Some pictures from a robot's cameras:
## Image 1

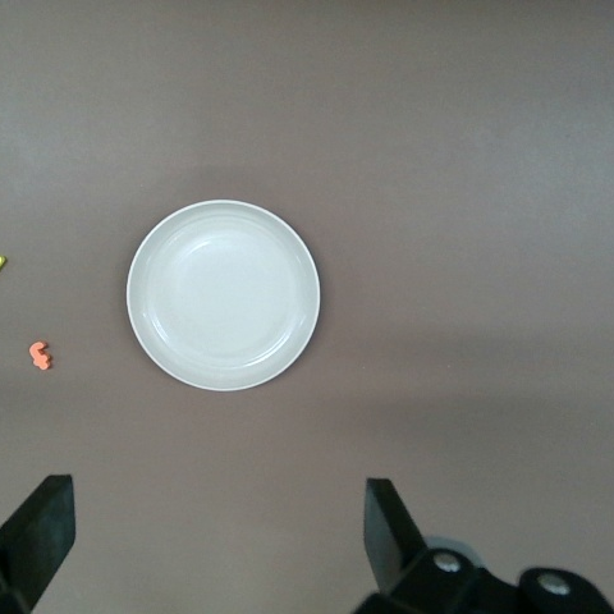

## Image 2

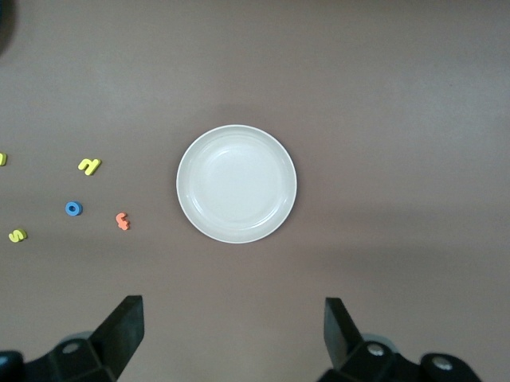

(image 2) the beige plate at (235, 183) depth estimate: 52.9 centimeters
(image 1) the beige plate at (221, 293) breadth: 20.0 centimeters
